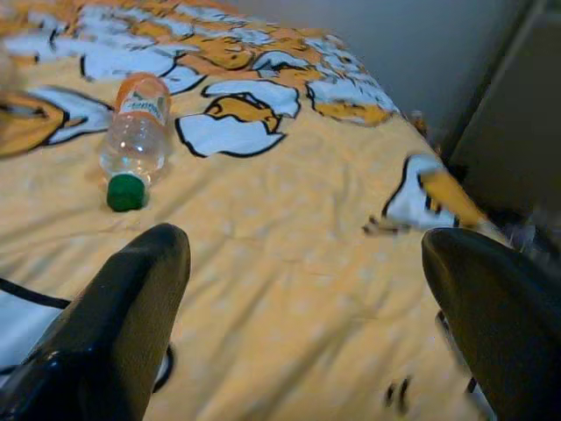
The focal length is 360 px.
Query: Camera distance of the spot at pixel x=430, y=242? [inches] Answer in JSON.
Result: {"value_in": 4.0}
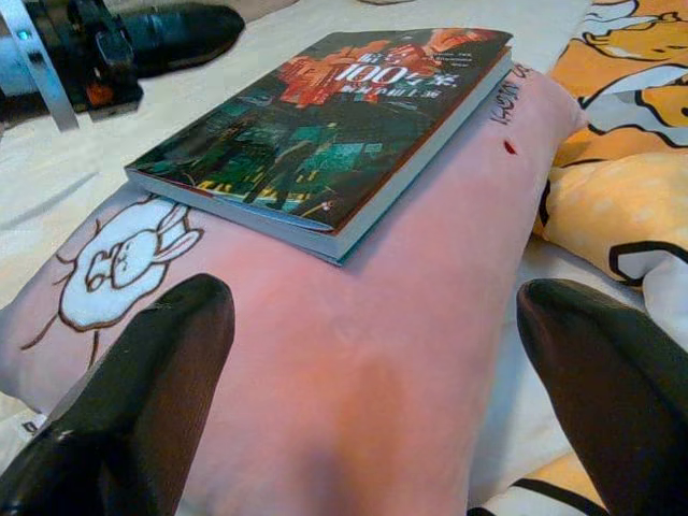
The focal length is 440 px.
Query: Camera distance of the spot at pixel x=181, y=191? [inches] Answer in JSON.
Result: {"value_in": 8.4}
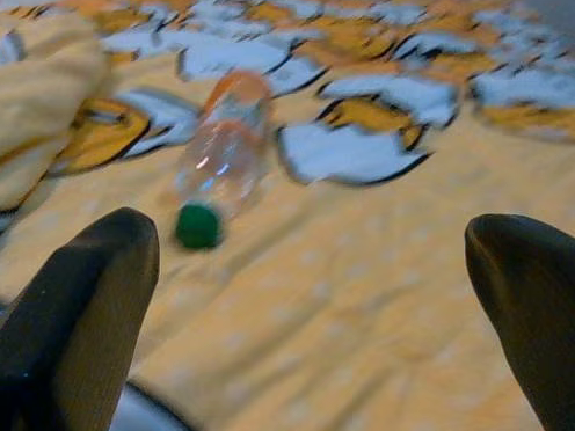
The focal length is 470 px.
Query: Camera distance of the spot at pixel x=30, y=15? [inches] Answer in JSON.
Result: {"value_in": 25.5}
